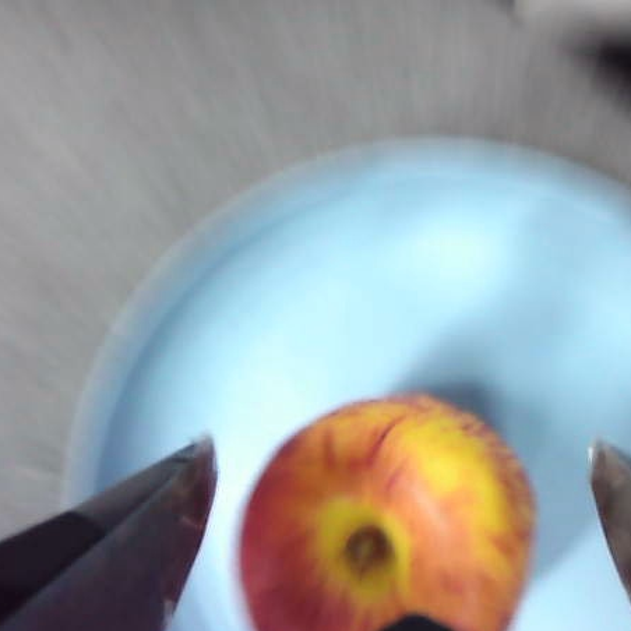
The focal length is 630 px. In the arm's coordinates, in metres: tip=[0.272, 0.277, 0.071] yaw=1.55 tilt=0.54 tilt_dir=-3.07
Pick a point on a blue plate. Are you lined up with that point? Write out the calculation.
Blue plate: at (493, 278)
Going straight down, the gripper lands at: (405, 454)
Offset right in the image ≈ 0.024 m
Offset up in the image ≈ 0.052 m
Image right, in the arm's axes = (cos(yaw), sin(yaw)) = (cos(1.55), sin(1.55)) = (0.021, 1.000)
Image up, in the arm's axes = (-sin(yaw), cos(yaw)) = (-1.000, 0.021)
Move = offset right · image right + offset up · image up = 0.024 · (0.021, 1.000) + 0.052 · (-1.000, 0.021) = (-0.051, 0.025) m
New position = tip + move = (0.272, 0.277) + (-0.051, 0.025) = (0.221, 0.302) m
Distance to move = √((-0.051)² + 0.025²) = 0.057 m
Lined up (within 0.02 m)? 0.057 ≥ 0.02, so no
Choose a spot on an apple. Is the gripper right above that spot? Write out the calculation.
Apple: at (390, 513)
Going straight down, the gripper lands at: (405, 454)
Offset right in the image ≈ -0.003 m
Offset up in the image ≈ -0.011 m
Image right, in the arm's axes = (cos(yaw), sin(yaw)) = (cos(1.55), sin(1.55)) = (0.021, 1.000)
Image up, in the arm's axes = (-sin(yaw), cos(yaw)) = (-1.000, 0.021)
Move = offset right · image right + offset up · image up = -0.003 · (0.021, 1.000) + (-0.011) · (-1.000, 0.021) = (0.011, -0.003) m
New position = tip + move = (0.272, 0.277) + (0.011, -0.003) = (0.283, 0.274) m
Distance to move = √(0.011² + (-0.003)²) = 0.011 m
Lined up (within 0.02 m)? 0.011 < 0.02, so yes
